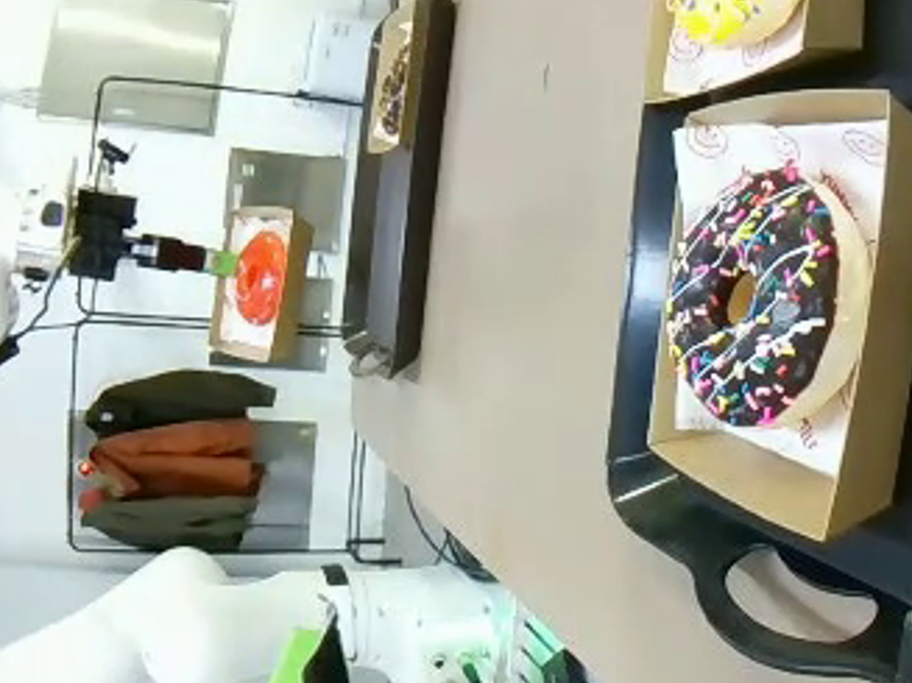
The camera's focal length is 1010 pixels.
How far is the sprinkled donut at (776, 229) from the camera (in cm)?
35.4
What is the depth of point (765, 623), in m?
0.390
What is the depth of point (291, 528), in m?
4.369
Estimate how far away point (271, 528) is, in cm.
433.3
